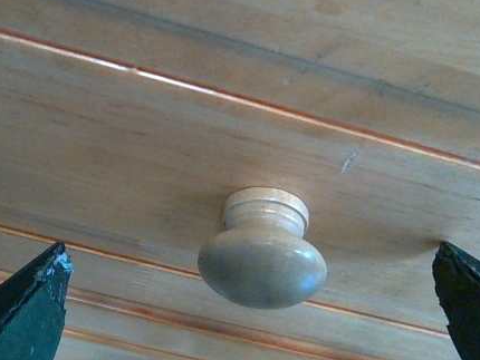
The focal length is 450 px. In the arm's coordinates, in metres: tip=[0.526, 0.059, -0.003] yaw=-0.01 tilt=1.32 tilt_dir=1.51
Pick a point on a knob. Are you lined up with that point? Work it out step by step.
Knob: pixel (262, 258)
Going straight down, the gripper lands at: (242, 252)
Gap right in the image ≈ -0.002 m
Gap up in the image ≈ -0.012 m
Image right, in the arm's axes = (cos(yaw), sin(yaw)) = (cos(-0.01), sin(-0.01)) = (1.000, -0.010)
Image up, in the arm's axes = (-sin(yaw), cos(yaw)) = (0.010, 1.000)
Move = gap right * image right + gap up * image up = -0.002 * (1.000, -0.010) + (-0.012) * (0.010, 1.000) = (-0.002, -0.012) m
Target = tip + move = (0.526, 0.059) + (-0.002, -0.012) = (0.524, 0.047) m
Length of the move = sqrt((-0.002)^2 + (-0.012)^2) = 0.012 m
Lined up (within 0.02 m)? 0.012 < 0.02, so yes
